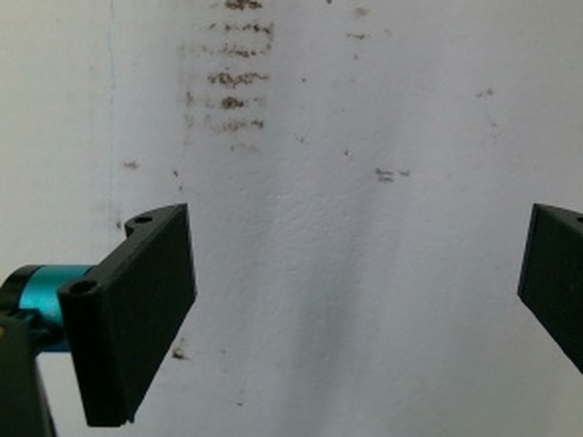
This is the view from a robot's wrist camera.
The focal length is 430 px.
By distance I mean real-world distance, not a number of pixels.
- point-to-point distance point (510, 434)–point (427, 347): 7 centimeters
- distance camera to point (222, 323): 23 centimeters
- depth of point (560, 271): 9 centimeters
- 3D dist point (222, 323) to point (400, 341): 9 centimeters
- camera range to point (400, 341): 22 centimeters
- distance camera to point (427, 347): 21 centimeters
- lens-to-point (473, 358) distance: 21 centimeters
